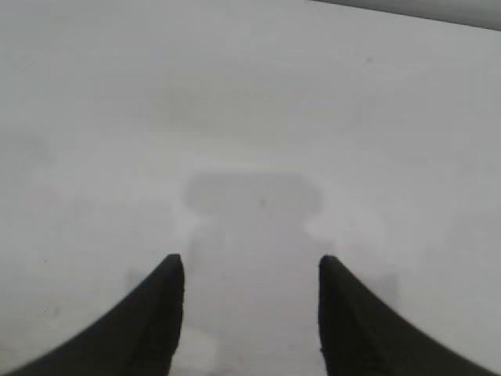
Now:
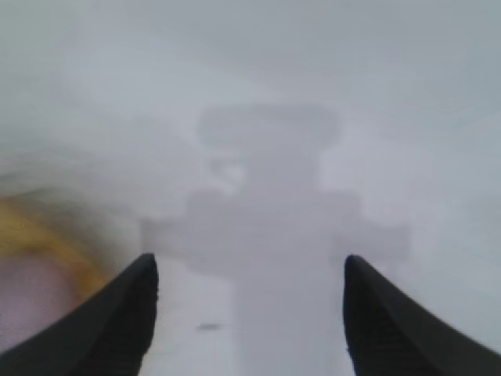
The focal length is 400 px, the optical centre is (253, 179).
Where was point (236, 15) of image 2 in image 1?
[66, 173]
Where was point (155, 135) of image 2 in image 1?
out of view
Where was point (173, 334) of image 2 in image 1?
out of view
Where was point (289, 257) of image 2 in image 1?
out of view
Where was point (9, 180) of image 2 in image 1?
out of view
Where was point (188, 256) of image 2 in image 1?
out of view
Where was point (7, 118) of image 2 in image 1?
out of view
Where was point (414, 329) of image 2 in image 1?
on the gripper
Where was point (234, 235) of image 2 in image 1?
out of view
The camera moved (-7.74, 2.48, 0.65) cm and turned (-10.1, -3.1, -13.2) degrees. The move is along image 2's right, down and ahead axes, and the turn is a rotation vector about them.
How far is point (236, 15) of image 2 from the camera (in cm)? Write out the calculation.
Match in image 1: (66, 173)
Lens distortion: small
With the camera's turn undone = (66, 173) rotated by (10.1, 3.1, 13.2) degrees = (101, 62)
Shift in x = 101 - 236 = -135 px
Pixels from centre = 101 - 253 = -152 px
Depth = (focal length * move right - pixels from centre * move ahead) / shift = (400 * (-7.74) - (-152) * 0.65) / (-135) = (-3096 - (-98.8)) / (-135) = -2997.2 / (-135) = 22.2 cm
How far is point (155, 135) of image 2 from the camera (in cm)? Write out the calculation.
Match in image 1: out of view, so can't triangulate
Estimated depth: about 23.4 cm
